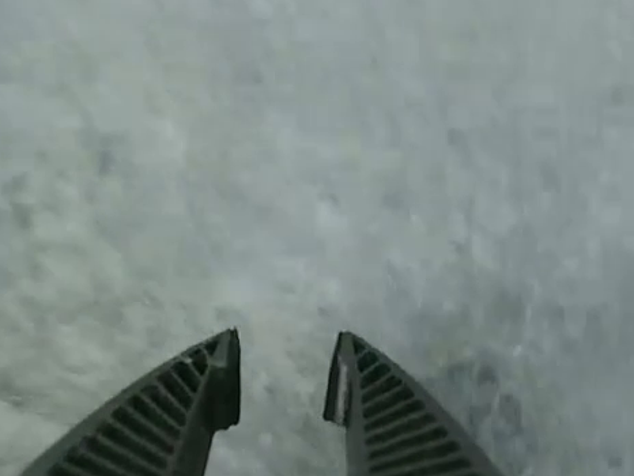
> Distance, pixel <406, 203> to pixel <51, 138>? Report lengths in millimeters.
My estimate is 180mm.
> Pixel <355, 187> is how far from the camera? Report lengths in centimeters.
30.6cm, roughly.
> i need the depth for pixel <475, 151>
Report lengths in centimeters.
32.9cm.
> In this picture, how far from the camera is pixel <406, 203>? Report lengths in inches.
It's roughly 12.0in from the lens.
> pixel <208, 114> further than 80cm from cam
No.
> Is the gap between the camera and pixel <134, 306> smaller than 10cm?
No.
